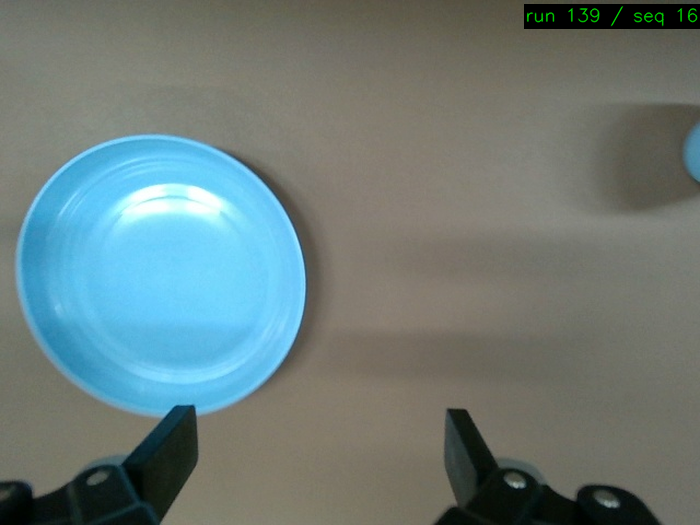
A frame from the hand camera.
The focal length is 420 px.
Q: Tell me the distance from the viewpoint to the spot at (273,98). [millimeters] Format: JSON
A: {"value_mm": 299}
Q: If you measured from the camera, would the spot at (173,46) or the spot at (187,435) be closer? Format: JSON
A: {"value": "spot at (187,435)"}
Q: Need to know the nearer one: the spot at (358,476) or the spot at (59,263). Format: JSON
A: {"value": "spot at (59,263)"}
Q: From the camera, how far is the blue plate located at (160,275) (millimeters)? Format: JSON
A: {"value_mm": 312}
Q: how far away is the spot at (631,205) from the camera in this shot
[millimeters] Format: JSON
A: {"value_mm": 314}
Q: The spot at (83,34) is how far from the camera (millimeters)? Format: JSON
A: {"value_mm": 290}
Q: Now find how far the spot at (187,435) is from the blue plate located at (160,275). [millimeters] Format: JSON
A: {"value_mm": 197}
